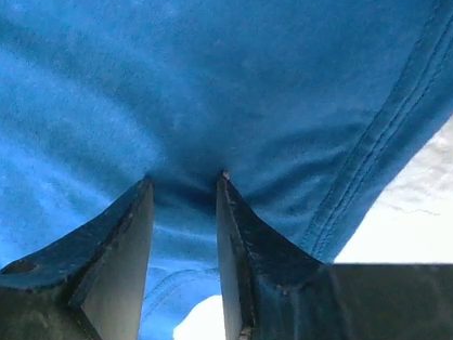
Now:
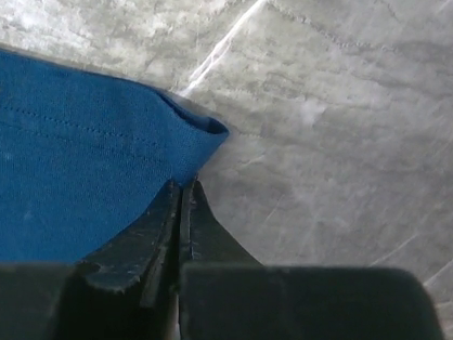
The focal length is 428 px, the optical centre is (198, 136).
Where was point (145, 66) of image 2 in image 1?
out of view
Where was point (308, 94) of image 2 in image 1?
out of view
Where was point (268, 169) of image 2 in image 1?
out of view
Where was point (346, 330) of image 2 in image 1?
on the gripper
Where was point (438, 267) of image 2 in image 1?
out of view
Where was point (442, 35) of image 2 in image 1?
out of view
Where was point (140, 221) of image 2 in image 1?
on the gripper
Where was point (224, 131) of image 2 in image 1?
out of view
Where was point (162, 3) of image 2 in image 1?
out of view
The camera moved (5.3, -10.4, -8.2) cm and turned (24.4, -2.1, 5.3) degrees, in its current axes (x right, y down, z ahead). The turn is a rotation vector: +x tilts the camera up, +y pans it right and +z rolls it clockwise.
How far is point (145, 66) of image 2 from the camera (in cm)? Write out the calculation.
Same point in image 1: out of view, so can't triangulate
Depth by eye: about 13.8 cm
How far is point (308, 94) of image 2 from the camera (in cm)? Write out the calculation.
Same point in image 1: out of view, so can't triangulate
Depth by eye: about 13.7 cm
